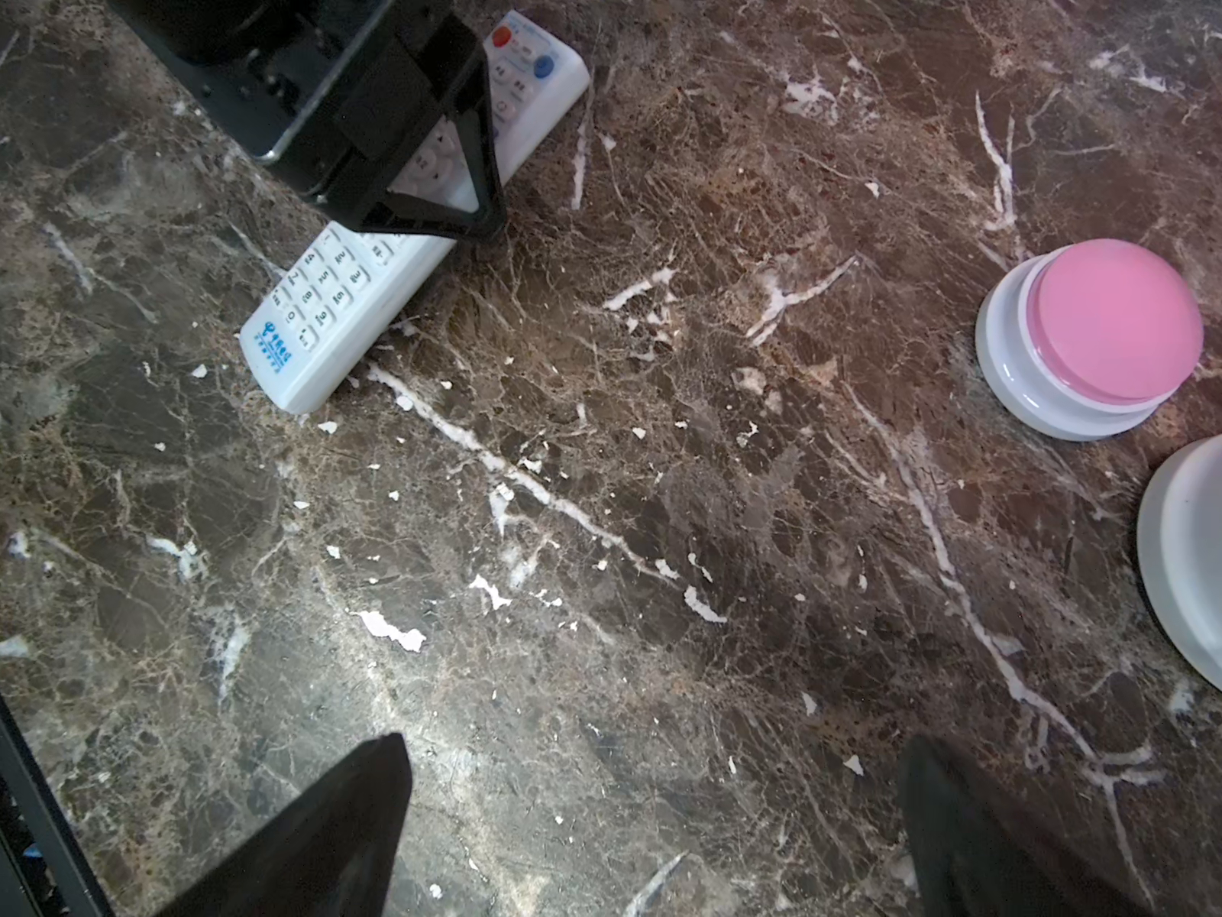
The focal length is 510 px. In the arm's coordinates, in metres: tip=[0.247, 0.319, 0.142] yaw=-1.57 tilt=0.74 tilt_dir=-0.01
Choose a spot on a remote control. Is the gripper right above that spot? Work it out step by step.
Remote control: at (348, 284)
Where the gripper would land: (643, 689)
Offset right in the picture ≈ -0.123 m
Offset up in the picture ≈ 0.153 m
Picture right, in the arm's axes = (cos(yaw), sin(yaw)) = (cos(-1.57), sin(-1.57)) = (0.001, -1.000)
Picture up, in the arm's axes = (-sin(yaw), cos(yaw)) = (1.000, 0.001)
Move = offset right × picture right + offset up × picture up = -0.123 × (0.001, -1.000) + 0.153 × (1.000, 0.001) = (0.153, 0.123) m
Goal = tip + move = (0.247, 0.319) + (0.153, 0.123) = (0.400, 0.442) m
Distance to move = √(0.153² + 0.123²) = 0.196 m
Lined up (within 0.02 m)? 0.196 ≥ 0.02, so no
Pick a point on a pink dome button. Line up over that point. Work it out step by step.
Pink dome button: at (1112, 303)
Where the gripper would land: (643, 689)
Offset right in the picture ≈ 0.202 m
Offset up in the picture ≈ 0.148 m
Picture right, in the arm's axes = (cos(yaw), sin(yaw)) = (cos(-1.57), sin(-1.57)) = (0.001, -1.000)
Picture up, in the arm's axes = (-sin(yaw), cos(yaw)) = (1.000, 0.001)
Move = offset right × picture right + offset up × picture up = 0.202 × (0.001, -1.000) + 0.148 × (1.000, 0.001) = (0.148, -0.202) m
Goal = tip + move = (0.247, 0.319) + (0.148, -0.202) = (0.395, 0.117) m
Distance to move = √(0.148² + (-0.202)²) = 0.250 m
Already lined up (within 0.02 m)? 0.250 ≥ 0.02, so no
